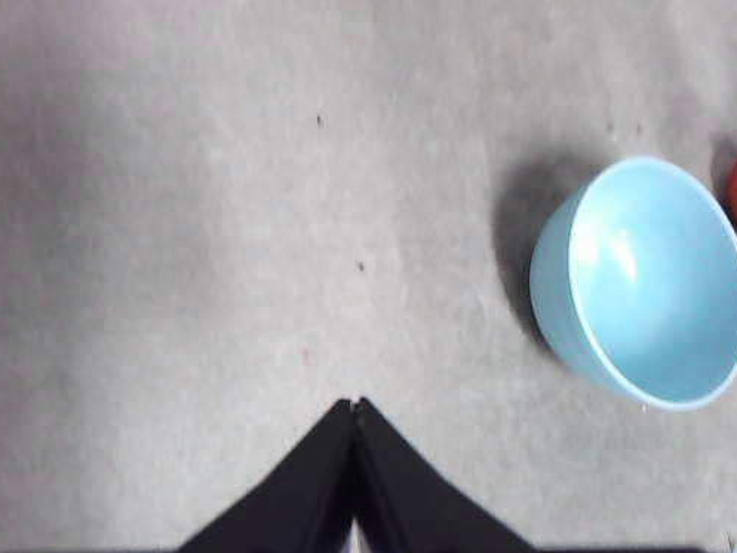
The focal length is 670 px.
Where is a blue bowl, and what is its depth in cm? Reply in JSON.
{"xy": [639, 282], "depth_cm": 37.8}
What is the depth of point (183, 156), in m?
0.287
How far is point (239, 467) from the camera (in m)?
0.272
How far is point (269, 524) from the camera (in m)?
0.085
